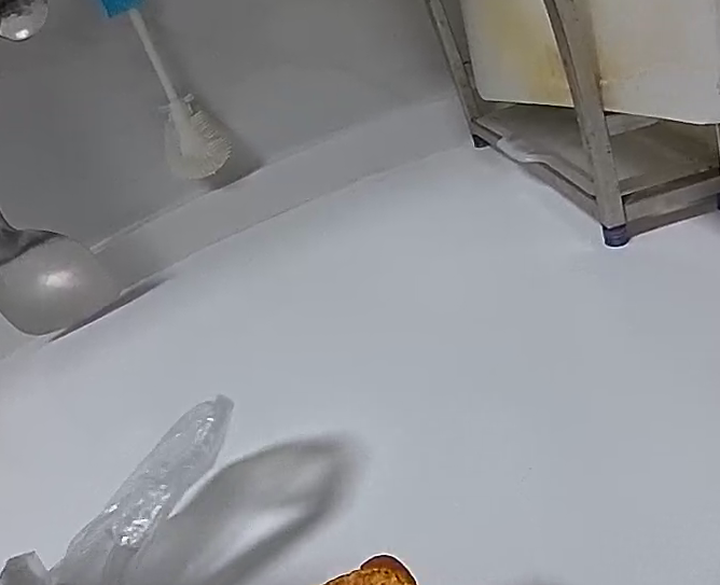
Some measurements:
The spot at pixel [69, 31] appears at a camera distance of 42.8 cm.
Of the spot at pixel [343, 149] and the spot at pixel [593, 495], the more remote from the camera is the spot at pixel [343, 149].
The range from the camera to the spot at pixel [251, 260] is 45.7 cm.
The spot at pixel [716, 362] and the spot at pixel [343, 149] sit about 34.3 cm from each other.
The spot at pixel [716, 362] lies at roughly 22.0 cm from the camera.
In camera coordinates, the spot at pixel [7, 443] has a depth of 37.4 cm.
